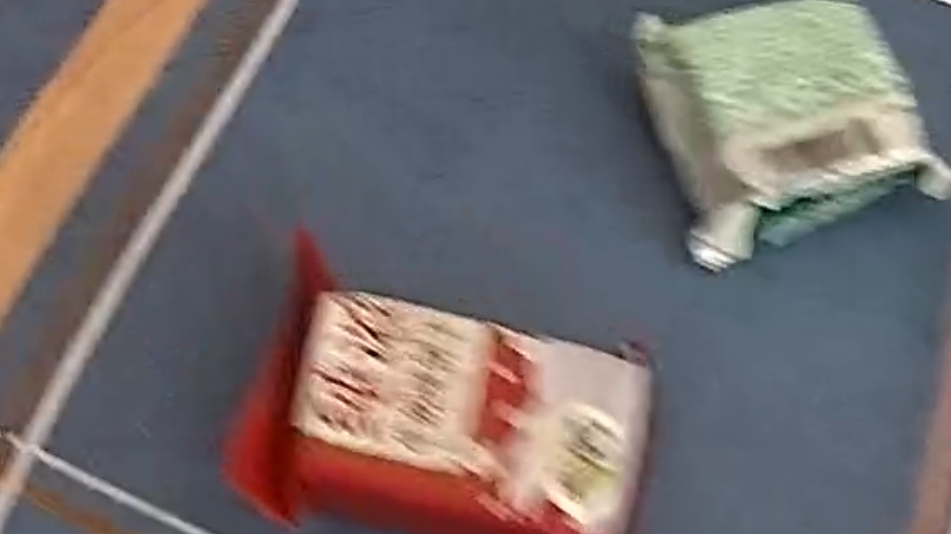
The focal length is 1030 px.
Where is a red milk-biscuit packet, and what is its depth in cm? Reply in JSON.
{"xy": [474, 436], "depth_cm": 18.8}
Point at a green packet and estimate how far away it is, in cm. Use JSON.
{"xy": [782, 111], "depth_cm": 22.6}
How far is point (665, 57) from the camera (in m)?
0.24
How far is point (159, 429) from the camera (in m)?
0.21
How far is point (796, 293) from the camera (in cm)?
23.2
